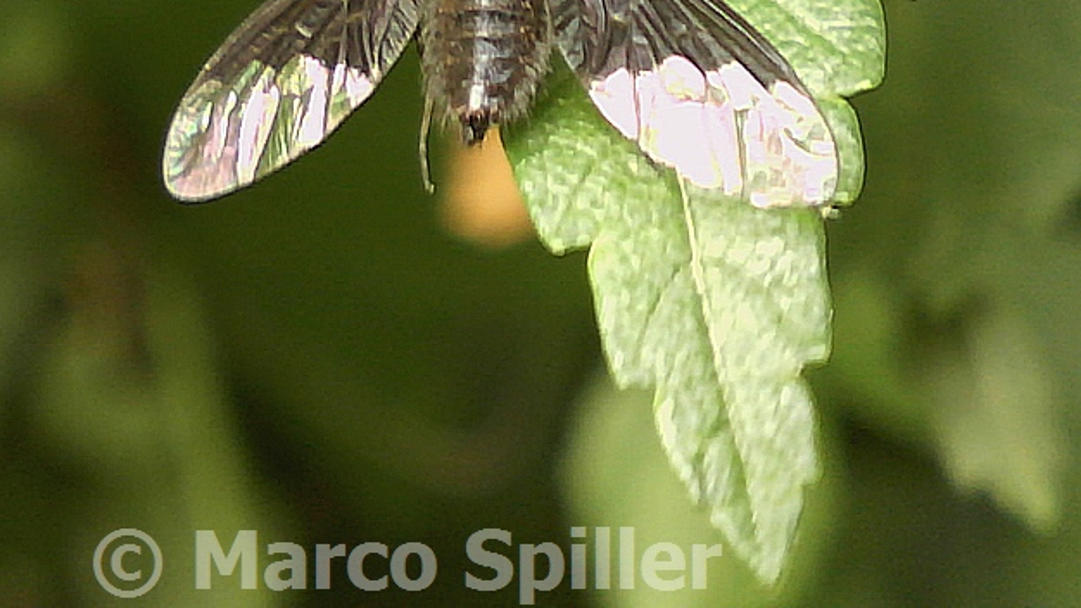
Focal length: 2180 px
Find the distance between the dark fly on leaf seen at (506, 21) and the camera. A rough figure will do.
54 mm
